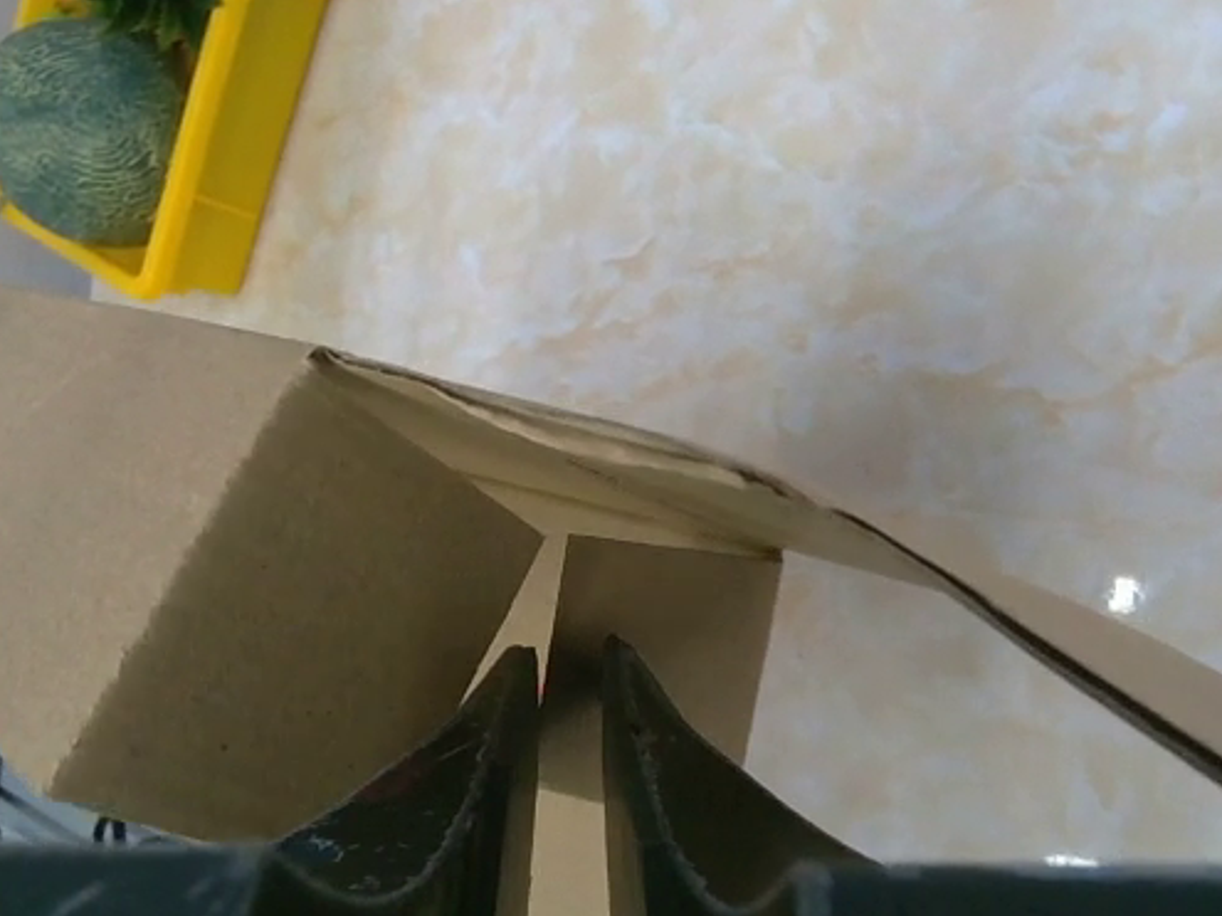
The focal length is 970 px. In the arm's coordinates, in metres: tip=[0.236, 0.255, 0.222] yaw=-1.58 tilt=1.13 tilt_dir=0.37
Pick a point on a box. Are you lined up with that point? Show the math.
Box: at (208, 564)
Where the gripper would land if it went straight down: (570, 665)
Offset right in the picture ≈ 0.009 m (as if seen from straight overhead; perspective puts the point's pixel left of the landing spot)
Offset up in the picture ≈ 0.010 m
Picture right, in the arm's axes = (cos(yaw), sin(yaw)) = (cos(-1.58), sin(-1.58)) = (-0.009, -1.000)
Picture up, in the arm's axes = (-sin(yaw), cos(yaw)) = (1.000, -0.009)
Move = offset right × picture right + offset up × picture up = 0.009 × (-0.009, -1.000) + 0.010 × (1.000, -0.009) = (0.010, -0.009) m
New position = tip + move = (0.236, 0.255) + (0.010, -0.009) = (0.246, 0.246) m
Distance to move = √(0.010² + (-0.009)²) = 0.013 m
Lined up (within 0.02 m)? 0.013 < 0.02, so yes
